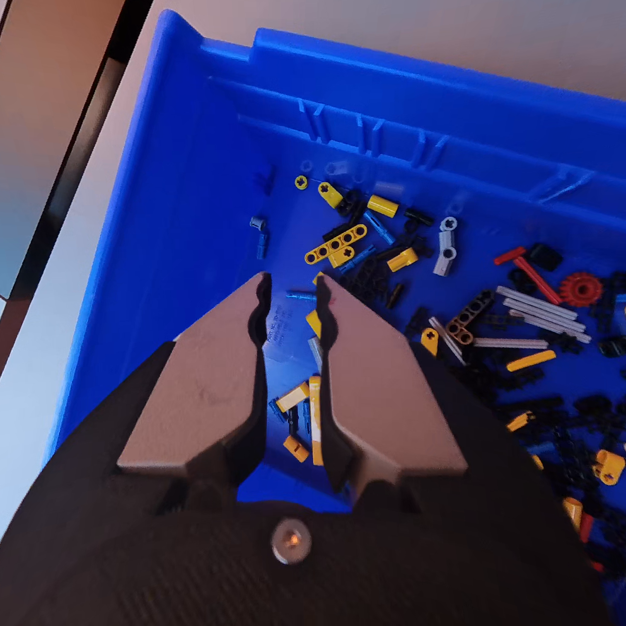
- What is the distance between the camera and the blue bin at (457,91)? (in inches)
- 3.8 in
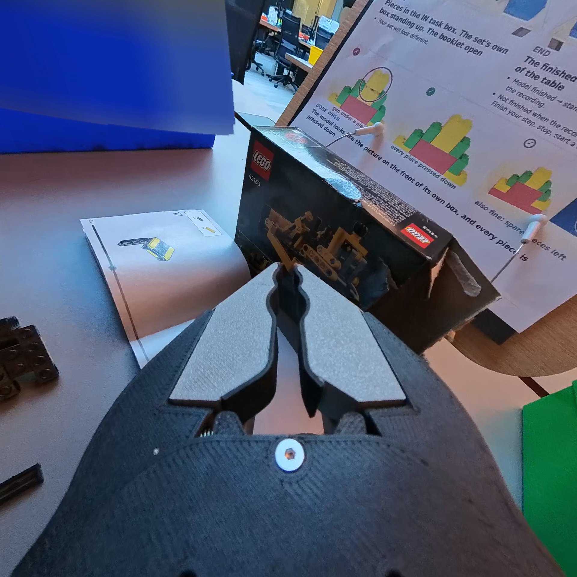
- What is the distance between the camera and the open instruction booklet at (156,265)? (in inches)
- 6.9 in
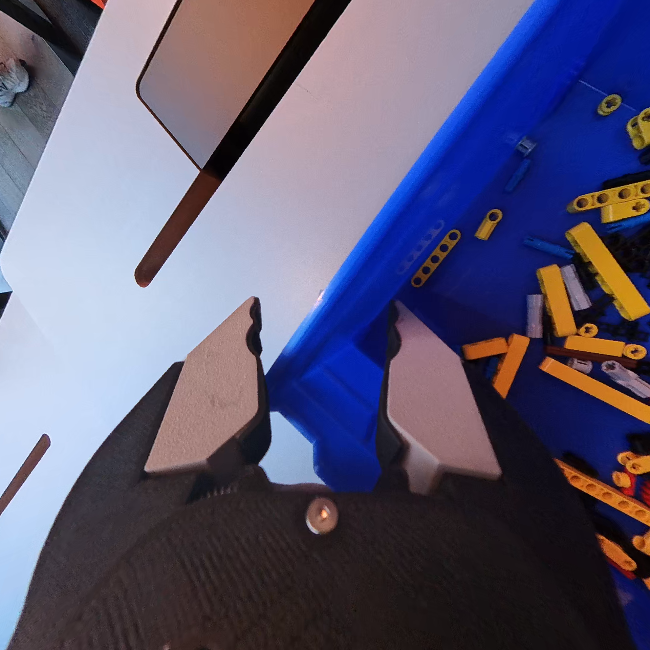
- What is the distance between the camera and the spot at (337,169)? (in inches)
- 7.2 in
